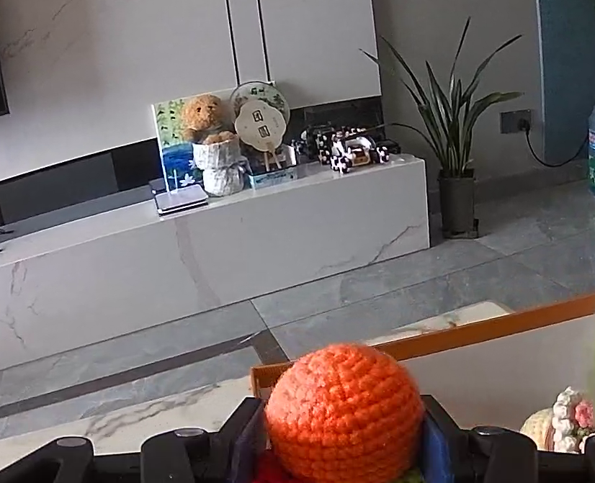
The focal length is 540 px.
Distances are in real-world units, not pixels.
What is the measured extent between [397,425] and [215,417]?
1.265ft

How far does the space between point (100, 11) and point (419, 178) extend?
110.9 centimetres

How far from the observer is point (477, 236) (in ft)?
5.774

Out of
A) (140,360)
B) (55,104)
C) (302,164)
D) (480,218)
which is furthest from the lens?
(480,218)

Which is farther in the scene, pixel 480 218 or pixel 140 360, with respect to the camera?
pixel 480 218

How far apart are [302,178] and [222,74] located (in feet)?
1.362

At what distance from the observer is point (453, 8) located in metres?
1.802

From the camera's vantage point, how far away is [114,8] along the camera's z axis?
1435 millimetres

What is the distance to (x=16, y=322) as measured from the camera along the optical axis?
1354 millimetres

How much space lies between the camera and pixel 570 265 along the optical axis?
4.881 ft

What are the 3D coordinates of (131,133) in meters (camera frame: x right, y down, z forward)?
(-0.508, -0.332, 1.569)

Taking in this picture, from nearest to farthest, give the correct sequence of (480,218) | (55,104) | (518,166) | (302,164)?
(55,104)
(302,164)
(480,218)
(518,166)

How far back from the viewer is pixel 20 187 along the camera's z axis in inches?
59.45

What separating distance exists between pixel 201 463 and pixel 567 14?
2.392 m

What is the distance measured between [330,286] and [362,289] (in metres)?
0.098

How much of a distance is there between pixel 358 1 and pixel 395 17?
16.2 centimetres

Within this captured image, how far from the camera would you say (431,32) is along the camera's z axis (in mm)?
1805

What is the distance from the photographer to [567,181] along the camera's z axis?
217.0 centimetres

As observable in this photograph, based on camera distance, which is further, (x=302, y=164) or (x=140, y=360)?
(x=302, y=164)

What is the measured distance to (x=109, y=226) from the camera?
1450mm

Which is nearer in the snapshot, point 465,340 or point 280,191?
point 465,340

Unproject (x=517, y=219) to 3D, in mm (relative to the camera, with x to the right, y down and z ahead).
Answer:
(800, -87, 1853)

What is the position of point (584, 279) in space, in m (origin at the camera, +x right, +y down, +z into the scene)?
(0.824, 0.100, 1.392)
